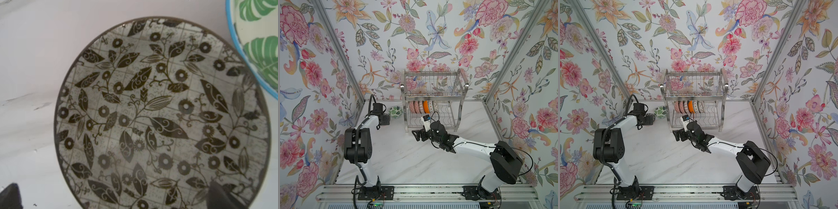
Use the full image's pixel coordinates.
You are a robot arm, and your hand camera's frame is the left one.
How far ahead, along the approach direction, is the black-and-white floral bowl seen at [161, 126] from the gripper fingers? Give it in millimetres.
Approximately 60 mm

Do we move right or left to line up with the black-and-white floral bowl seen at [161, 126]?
Right

